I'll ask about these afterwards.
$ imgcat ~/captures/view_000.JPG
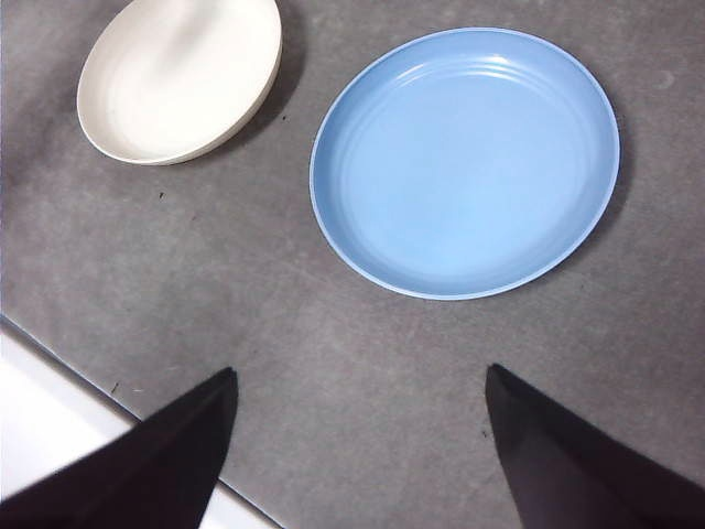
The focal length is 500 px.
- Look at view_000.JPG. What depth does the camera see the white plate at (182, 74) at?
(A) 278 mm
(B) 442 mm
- B
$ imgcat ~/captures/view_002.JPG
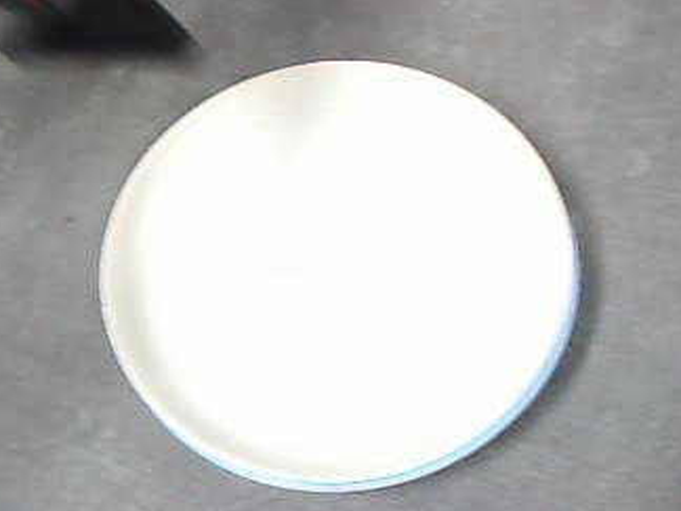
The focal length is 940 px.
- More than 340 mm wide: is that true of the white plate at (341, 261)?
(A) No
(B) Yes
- A
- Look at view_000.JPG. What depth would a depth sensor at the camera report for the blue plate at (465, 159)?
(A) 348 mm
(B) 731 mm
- A
